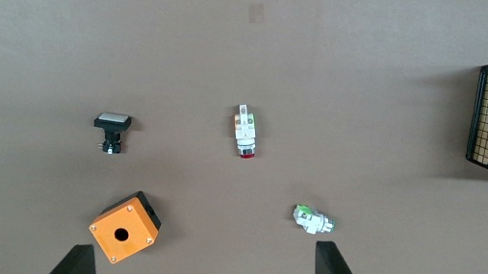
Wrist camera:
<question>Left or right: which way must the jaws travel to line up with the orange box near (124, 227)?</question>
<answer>Left</answer>
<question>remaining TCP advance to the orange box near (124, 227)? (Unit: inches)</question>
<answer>About 15.1 in</answer>
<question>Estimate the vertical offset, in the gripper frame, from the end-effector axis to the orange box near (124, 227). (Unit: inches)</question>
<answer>5.8 in down</answer>
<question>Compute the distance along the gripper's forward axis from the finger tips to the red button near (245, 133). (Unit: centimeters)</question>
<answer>About 40.7 cm</answer>
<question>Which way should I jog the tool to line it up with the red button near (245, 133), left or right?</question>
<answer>Right</answer>
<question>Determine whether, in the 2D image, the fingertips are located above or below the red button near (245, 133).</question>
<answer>Below</answer>
